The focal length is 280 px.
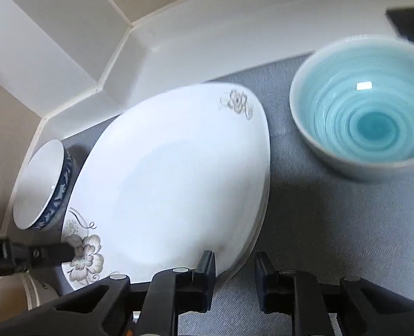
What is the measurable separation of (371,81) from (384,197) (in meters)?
0.10

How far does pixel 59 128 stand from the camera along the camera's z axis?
42.4 centimetres

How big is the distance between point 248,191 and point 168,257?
0.280 ft

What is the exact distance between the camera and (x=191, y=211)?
235 mm

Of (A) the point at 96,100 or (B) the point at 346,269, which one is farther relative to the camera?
(A) the point at 96,100

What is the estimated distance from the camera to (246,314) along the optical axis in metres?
0.18

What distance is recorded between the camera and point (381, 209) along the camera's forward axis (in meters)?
0.17

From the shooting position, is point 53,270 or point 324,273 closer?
point 324,273

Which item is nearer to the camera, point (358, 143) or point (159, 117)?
point (358, 143)

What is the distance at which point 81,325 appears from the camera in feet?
0.19

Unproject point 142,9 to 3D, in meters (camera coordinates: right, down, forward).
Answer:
(-0.109, -0.256, 0.405)

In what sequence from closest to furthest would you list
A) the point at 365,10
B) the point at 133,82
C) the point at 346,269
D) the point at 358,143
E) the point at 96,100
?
the point at 346,269 < the point at 358,143 < the point at 365,10 < the point at 96,100 < the point at 133,82

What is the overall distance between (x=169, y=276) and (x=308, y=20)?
341 mm

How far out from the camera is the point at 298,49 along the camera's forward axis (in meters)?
0.29

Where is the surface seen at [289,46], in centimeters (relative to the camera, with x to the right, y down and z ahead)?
(9.1, -14.1, 29.8)

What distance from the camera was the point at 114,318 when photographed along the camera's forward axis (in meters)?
0.07

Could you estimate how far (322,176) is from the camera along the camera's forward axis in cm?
20.4

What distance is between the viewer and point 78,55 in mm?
331

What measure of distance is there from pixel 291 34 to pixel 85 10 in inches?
11.24

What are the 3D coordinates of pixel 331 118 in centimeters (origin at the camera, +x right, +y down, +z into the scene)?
(9.8, -4.1, 21.2)

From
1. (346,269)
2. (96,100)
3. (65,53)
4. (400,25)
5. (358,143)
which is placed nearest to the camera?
(346,269)

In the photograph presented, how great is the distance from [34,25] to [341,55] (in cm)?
33.7

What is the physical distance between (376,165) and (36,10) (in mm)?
386
